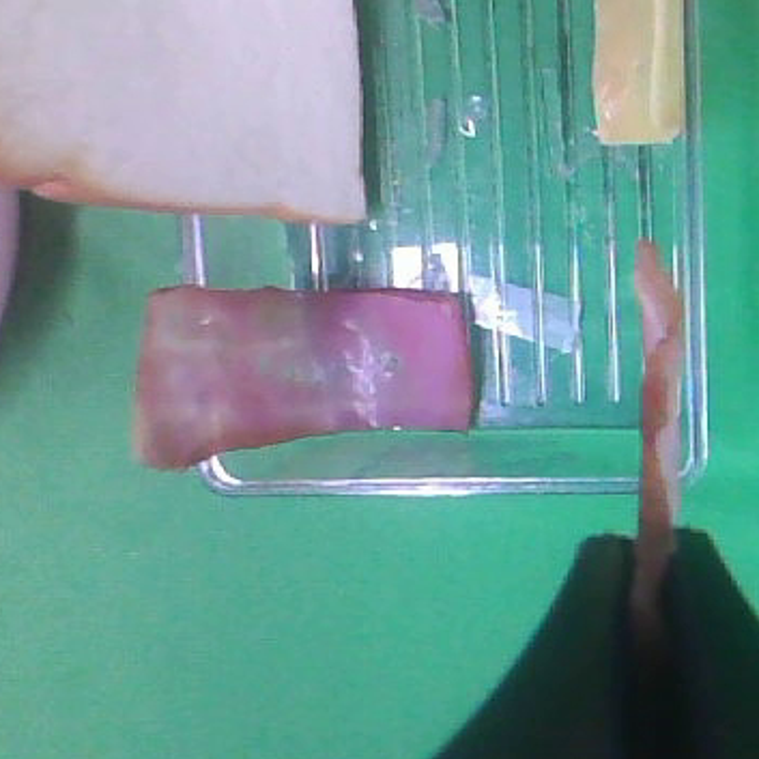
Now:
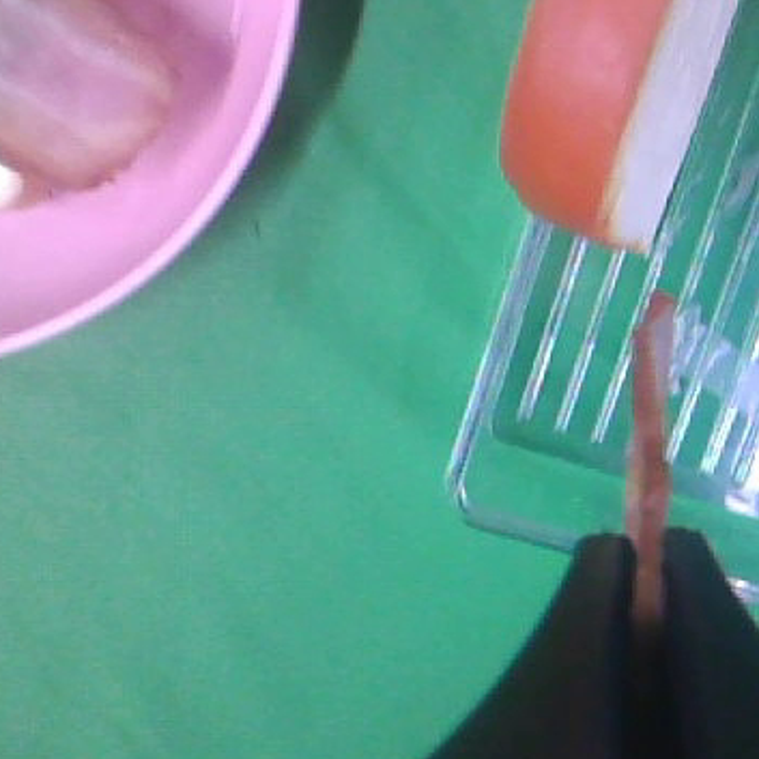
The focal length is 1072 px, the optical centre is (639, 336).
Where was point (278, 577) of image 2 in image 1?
[192, 602]
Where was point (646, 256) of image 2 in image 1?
[372, 224]
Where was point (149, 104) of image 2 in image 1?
out of view
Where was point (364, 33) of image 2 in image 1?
hidden
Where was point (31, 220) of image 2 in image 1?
out of view
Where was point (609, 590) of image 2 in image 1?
on the gripper
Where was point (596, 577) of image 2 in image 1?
on the gripper
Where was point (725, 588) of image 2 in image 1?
on the gripper
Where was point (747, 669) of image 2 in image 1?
on the gripper
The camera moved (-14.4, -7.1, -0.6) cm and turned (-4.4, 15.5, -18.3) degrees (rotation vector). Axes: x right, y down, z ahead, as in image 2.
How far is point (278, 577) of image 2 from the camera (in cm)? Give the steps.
Match in image 1: (192, 602)
Lens distortion: small
With the camera's turn undone = (192, 602) rotated by (4.4, -15.5, 18.3) degrees = (-253, 327)
Parallax in x = -253 − 278 = -531 px
Pixels from centre = -253 − 639 = -892 px
Depth = (focal length × move right − pixels from centre × move ahead) / parallax = (1072 × (-14.4) − (-892) × (-0.6)) / (-531) = (-15436.8 − 535.2) / (-531) = -15972 / (-531) = 30.1 cm
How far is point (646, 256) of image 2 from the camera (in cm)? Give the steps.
Match in image 1: (372, 224)
Lens distortion: small
With the camera's turn undone = (372, 224) rotated by (4.4, -15.5, 18.3) degrees = (103, -14)
Parallax in x = 103 − 646 = -543 px
Pixels from centre = 103 − 639 = -536 px
Depth = (focal length × move right − pixels from centre × move ahead) / parallax = (1072 × (-14.4) − (-536) × (-0.6)) / (-543) = (-15436.8 − 321.6) / (-543) = -15758.4 / (-543) = 29.0 cm
